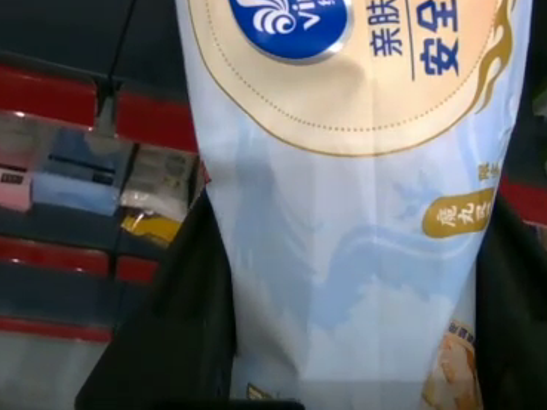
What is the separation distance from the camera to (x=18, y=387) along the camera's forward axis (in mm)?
1082

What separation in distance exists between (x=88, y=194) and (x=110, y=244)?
3.29 inches

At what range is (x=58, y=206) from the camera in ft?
2.477

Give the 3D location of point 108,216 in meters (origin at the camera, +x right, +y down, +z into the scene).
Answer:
(-0.254, 0.019, 0.770)

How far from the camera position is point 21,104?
0.385 metres

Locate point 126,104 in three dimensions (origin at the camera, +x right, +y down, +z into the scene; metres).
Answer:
(-0.115, -0.079, 0.387)

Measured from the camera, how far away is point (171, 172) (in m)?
0.791

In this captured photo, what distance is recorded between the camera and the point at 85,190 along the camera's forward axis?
2.446ft

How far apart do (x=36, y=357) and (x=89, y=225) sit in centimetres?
51.7

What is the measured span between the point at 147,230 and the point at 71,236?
0.109 metres

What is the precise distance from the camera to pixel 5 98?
1.255ft

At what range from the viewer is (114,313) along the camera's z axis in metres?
1.092

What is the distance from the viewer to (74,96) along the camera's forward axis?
1.257 ft

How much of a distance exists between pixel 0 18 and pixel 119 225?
1.412 feet

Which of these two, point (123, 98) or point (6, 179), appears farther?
point (6, 179)

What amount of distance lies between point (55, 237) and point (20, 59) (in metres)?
0.428

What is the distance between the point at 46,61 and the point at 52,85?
0.018 m

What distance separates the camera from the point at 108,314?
1.091 m

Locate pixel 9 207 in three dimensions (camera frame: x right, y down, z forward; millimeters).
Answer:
(-385, 4, 735)

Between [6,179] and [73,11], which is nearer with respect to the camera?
[73,11]
